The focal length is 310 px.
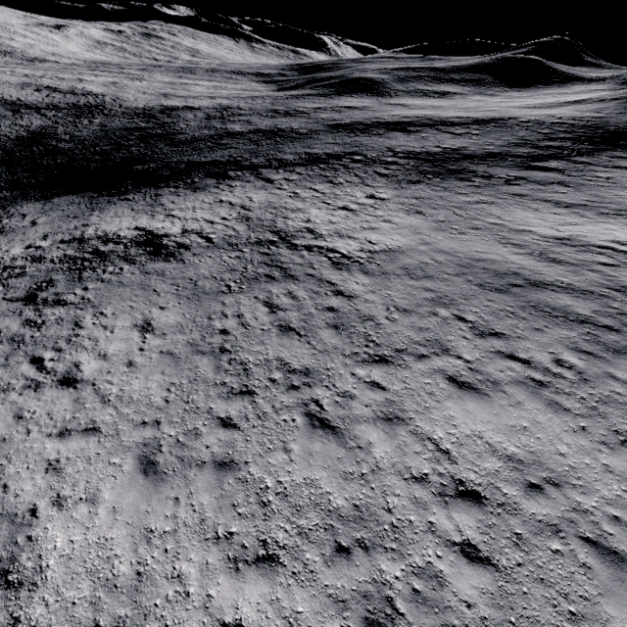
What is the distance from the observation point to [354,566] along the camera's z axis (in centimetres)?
552

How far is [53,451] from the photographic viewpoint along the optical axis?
7.90 meters

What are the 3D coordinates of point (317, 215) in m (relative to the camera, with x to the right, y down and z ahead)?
(0.30, -6.65, 21.19)

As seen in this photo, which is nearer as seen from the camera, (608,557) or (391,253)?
(608,557)

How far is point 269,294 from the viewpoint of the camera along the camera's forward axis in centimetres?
1352

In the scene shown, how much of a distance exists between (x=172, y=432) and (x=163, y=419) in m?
0.60

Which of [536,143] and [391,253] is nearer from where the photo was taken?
[391,253]

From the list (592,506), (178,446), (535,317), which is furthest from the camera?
(535,317)

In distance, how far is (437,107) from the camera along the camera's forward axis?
2101 inches

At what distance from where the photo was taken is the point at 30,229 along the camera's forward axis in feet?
89.6

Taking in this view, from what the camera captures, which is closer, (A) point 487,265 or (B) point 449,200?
(A) point 487,265

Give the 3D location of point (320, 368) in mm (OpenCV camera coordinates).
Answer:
(225, 1695, 9602)

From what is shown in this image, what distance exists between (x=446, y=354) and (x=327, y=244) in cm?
963

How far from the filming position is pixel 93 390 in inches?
378

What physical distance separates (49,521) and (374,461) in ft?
22.8

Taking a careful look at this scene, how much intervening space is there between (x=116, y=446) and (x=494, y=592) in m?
8.49

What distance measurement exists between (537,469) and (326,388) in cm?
510

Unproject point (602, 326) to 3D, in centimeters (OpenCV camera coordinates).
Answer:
(958, 44, 1041)

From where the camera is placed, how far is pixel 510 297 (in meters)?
12.1

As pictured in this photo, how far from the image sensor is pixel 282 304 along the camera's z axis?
12812 millimetres

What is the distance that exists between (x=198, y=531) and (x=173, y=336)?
279 inches

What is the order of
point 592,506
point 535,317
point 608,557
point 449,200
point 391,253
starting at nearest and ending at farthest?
point 608,557
point 592,506
point 535,317
point 391,253
point 449,200

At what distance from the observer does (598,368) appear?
8922 millimetres
